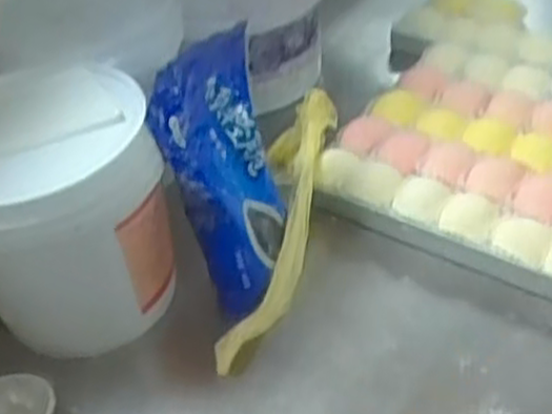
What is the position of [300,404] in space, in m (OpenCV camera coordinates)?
(0.020, 0.159, 0.671)

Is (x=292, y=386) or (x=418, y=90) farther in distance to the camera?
(x=418, y=90)

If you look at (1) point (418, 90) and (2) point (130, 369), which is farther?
(1) point (418, 90)

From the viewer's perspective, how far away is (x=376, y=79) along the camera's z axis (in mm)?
1080

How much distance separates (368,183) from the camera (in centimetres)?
84.0

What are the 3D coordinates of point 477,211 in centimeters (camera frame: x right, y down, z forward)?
(18.8, 0.5, 78.0)

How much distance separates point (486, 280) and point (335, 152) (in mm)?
201

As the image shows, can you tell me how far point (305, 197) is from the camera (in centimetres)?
79.6

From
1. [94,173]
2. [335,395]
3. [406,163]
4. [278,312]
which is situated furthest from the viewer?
[406,163]

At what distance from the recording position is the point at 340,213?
81.0cm

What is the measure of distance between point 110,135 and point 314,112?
0.271 m

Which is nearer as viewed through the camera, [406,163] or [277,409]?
[277,409]

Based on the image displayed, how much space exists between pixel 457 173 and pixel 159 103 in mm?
312

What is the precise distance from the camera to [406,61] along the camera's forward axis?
1.019 meters

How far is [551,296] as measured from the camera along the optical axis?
726 millimetres

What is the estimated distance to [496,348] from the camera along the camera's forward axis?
0.725m

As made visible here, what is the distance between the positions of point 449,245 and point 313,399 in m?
0.200

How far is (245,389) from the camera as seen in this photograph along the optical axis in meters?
0.693

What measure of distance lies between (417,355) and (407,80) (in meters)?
0.371

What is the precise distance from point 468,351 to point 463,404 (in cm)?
6.0

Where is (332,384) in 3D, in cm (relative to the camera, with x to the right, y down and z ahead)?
(4.7, 14.6, 68.6)

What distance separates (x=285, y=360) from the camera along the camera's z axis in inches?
27.74

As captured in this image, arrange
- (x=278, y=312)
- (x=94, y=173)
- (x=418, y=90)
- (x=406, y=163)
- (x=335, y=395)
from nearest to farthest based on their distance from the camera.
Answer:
(x=94, y=173) → (x=335, y=395) → (x=278, y=312) → (x=406, y=163) → (x=418, y=90)
